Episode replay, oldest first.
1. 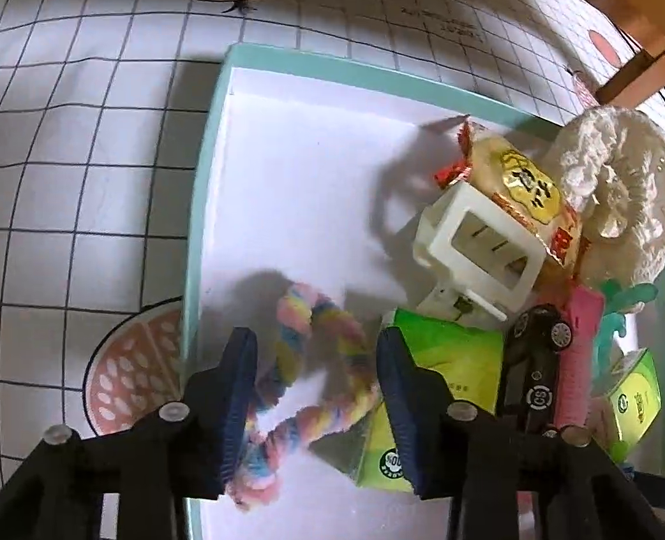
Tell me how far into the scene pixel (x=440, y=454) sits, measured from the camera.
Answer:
Around 0.072 metres
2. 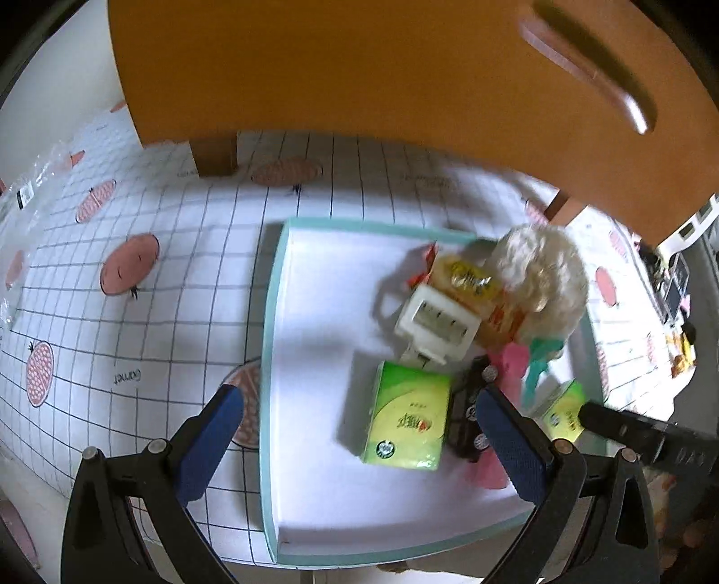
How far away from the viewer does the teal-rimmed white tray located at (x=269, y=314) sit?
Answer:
Around 0.165 metres
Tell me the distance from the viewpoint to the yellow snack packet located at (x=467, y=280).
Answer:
Around 0.193 metres
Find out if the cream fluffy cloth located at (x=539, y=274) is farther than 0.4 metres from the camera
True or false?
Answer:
False
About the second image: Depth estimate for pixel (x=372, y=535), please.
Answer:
Around 0.137 metres
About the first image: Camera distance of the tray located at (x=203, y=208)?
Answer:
Around 0.122 metres
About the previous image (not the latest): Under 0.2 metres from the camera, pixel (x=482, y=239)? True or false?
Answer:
True
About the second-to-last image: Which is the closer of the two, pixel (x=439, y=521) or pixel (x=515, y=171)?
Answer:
Pixel (x=439, y=521)
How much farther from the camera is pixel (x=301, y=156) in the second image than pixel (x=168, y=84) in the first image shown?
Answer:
0.111 metres
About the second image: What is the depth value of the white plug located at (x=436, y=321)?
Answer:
Around 0.176 metres
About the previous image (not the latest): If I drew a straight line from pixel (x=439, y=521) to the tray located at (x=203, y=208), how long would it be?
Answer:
Around 0.158 metres
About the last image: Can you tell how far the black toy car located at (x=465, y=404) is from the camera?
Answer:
Around 0.158 metres
